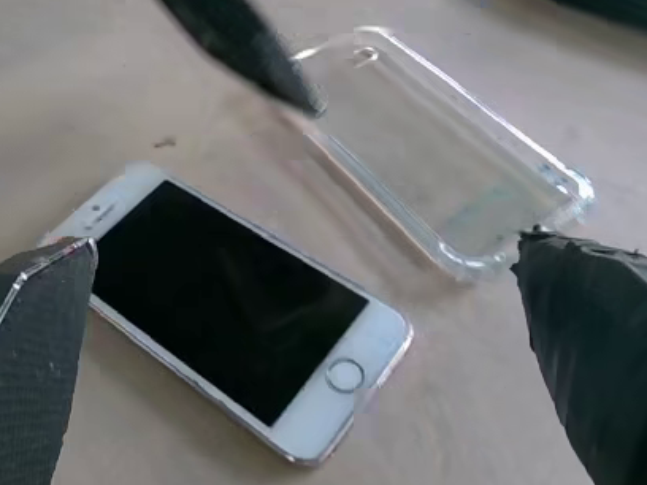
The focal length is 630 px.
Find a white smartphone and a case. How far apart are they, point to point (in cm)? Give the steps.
White smartphone: pixel (281, 341), depth ≈ 19.4 cm
Case: pixel (433, 162), depth ≈ 24.2 cm
Offset across the image ≈ 8.5 cm
Depth offset = 24.2 - 19.4 = 4.8 cm
Straight-line distance = √(offset across the image² + depth offset²) = √(8.5² + 4.8²) = 9.8 cm
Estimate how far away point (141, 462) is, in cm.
17.8
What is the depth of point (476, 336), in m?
0.195
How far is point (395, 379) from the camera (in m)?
0.188
